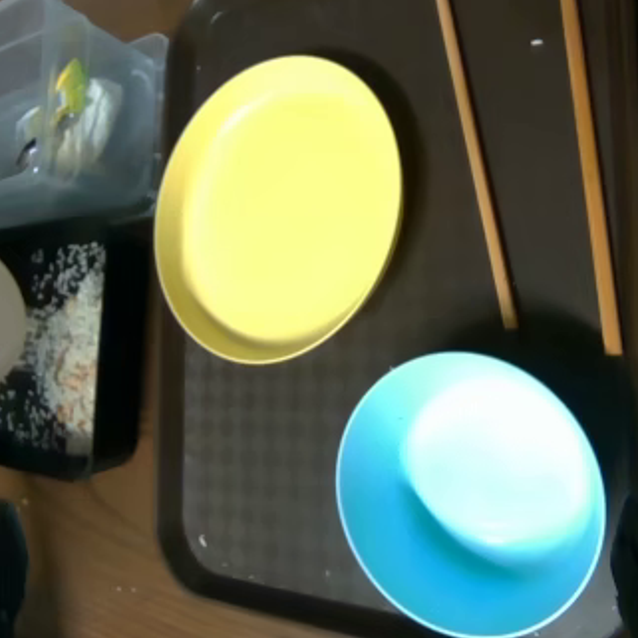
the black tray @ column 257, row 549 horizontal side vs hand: left
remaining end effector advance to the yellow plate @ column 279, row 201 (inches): 13
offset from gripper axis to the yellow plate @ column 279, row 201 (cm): 2 left, 3 down
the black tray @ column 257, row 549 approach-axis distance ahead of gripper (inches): 9
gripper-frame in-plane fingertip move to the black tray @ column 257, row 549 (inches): 1 left, 9 down
